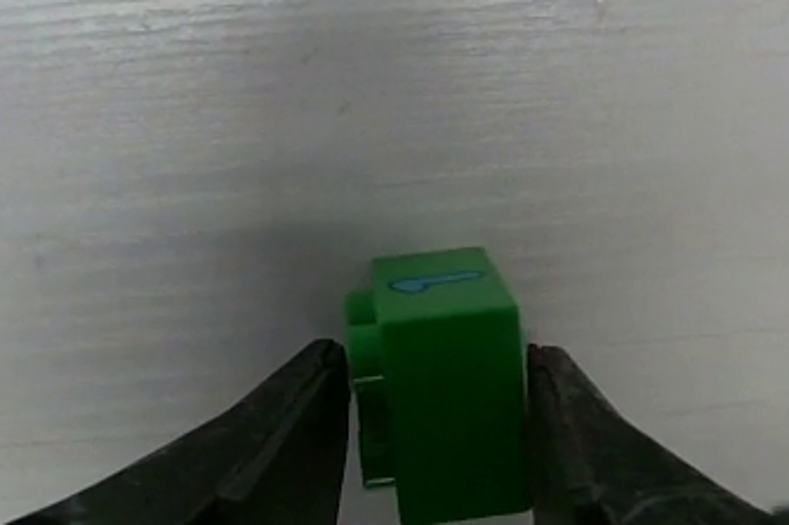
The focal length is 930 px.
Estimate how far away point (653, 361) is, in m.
0.16
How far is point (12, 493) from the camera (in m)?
0.15
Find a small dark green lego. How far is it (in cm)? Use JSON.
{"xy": [434, 323], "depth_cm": 12.4}
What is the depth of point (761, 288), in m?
0.16
